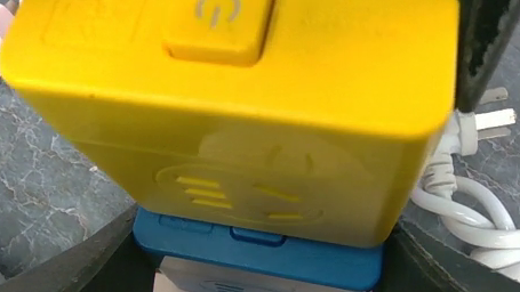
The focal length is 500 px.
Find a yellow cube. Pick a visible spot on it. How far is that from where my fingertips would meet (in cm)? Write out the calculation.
Where the fingertips would meet: at (263, 210), depth: about 15.0 cm
Yellow cube: at (229, 49), depth: about 5.9 cm
Ahead = object depth - fingertip depth = 5.9 - 15.0 = -9.1 cm
Right of the fingertips: about -0.3 cm
Down from the fingertips: about -2.9 cm
Straight-line distance = sqrt(ahead^2 + right^2 + down^2) = sqrt((-9.1)^2 + (-0.3)^2 + (-2.9)^2) = 9.6 cm
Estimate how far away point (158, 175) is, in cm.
8.4
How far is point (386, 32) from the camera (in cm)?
6.0
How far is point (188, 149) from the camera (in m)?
0.072
